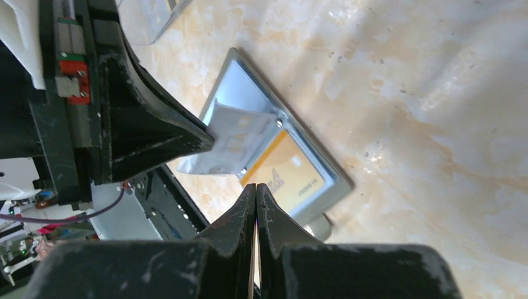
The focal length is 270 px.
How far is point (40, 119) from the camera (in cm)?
10.4
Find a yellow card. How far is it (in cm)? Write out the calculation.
Position in the image: (282, 168)
Edges: (261, 154), (300, 203)
Size in pixels = sqrt((300 - 261)^2 + (203 - 154)^2) = 63 px
Actual size ≈ 5.5 cm
Depth = focal length * actual size / size in pixels = 270 * 5.5 / 63 = 23.6 cm
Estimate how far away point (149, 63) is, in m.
0.365
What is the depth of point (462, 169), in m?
0.148
